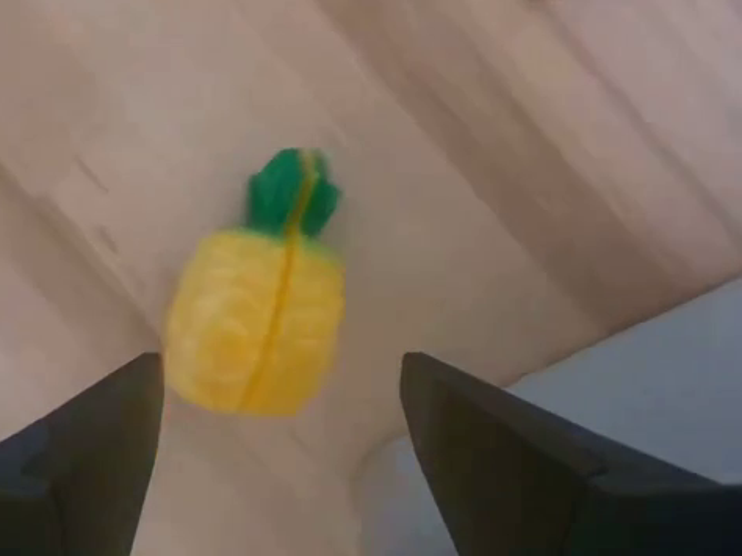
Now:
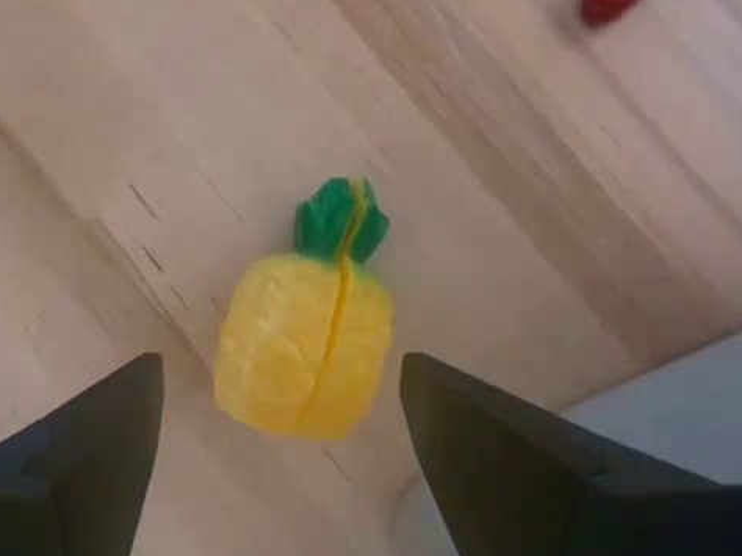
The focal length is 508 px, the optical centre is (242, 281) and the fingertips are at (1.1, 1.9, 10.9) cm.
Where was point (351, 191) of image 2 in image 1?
[301, 164]
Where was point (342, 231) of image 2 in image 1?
[289, 205]
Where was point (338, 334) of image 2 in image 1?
[285, 309]
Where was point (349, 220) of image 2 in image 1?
[298, 194]
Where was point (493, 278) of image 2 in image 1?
[450, 246]
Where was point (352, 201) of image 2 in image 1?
[302, 175]
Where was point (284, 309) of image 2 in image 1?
[228, 286]
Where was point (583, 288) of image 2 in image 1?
[541, 257]
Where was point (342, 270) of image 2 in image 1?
[290, 244]
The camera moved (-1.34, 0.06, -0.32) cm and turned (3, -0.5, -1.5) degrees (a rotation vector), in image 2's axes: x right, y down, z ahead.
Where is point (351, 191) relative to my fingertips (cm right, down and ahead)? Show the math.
Same point in image 1: (301, 164)
Lens distortion: small
With the camera's turn undone = (301, 164) rotated by (-3, 0.5, 1.5) degrees = (308, 193)
Shift in x = 308 − 351 = -43 px
Pixels from centre = 308 − 242 = 66 px
Depth = (focal length × move right − pixels from centre × move ahead) ÷ shift = (508 × (-1.34) − 66 × (-0.32)) ÷ (-43) = (-680.72 − (-21.12)) ÷ (-43) = -659.6 ÷ (-43) = 15.3 cm
Right of the camera = (x − centre x) × depth ÷ focal length = (351 − 242) × 15.3 ÷ 508 = 3.3 cm
Down from the camera = (y − centre y) × depth ÷ focal length = (191 − 281) × 15.3 ÷ 508 = -2.7 cm
From the fingertips = (right, down, depth) − fingertips = (3.3, -2.7, 15.3) − (1.1, 1.9, 10.9) = (2.2, -4.6, 4.4) cm
Between the fingers? no
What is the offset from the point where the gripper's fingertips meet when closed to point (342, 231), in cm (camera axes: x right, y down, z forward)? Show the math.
Same point in image 1: (289, 205)
Lens distortion: small
With the camera's turn undone = (289, 205) rotated by (-3, 0.5, 1.5) degrees = (295, 233)
Shift in x = 295 − 342 = -47 px
Pixels from centre = 295 − 242 = 53 px
Depth = (focal length × move right − pixels from centre × move ahead) ÷ shift = (508 × (-1.34) − 53 × (-0.32)) ÷ (-47) = (-680.72 − (-16.96)) ÷ (-47) = -663.76 ÷ (-47) = 14.1 cm
Right of the camera = (x − centre x) × depth ÷ focal length = (342 − 242) × 14.1 ÷ 508 = 2.8 cm
Down from the camera = (y − centre y) × depth ÷ focal length = (231 − 281) × 14.1 ÷ 508 = -1.4 cm
From the fingertips = (right, down, depth) − fingertips = (2.8, -1.4, 14.1) − (1.1, 1.9, 10.9) = (1.7, -3.3, 3.2) cm
Between the fingers? no
